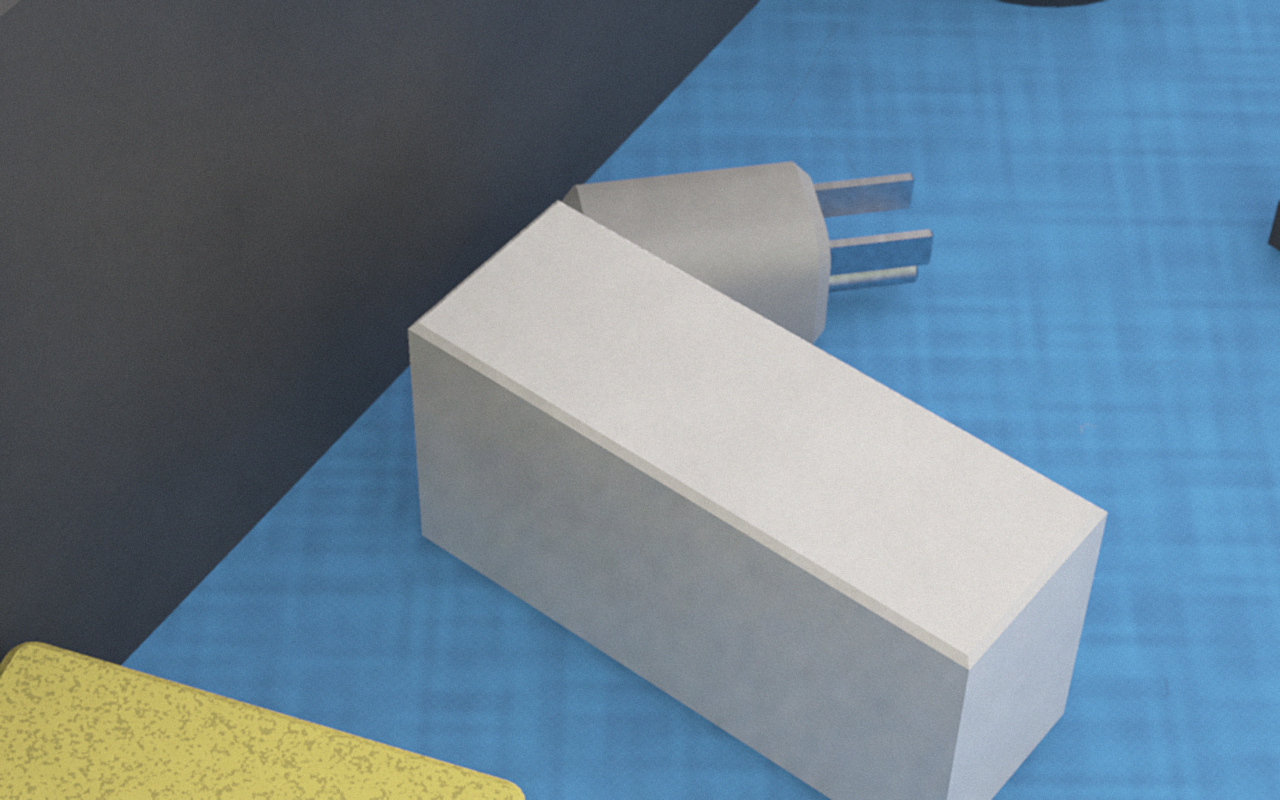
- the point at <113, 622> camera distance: 39 cm
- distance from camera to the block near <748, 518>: 36 cm
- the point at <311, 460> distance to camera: 43 cm
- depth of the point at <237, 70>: 36 cm
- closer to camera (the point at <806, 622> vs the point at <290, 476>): The point at <806, 622>
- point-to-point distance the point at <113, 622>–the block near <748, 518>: 10 cm
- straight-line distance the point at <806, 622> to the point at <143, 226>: 10 cm
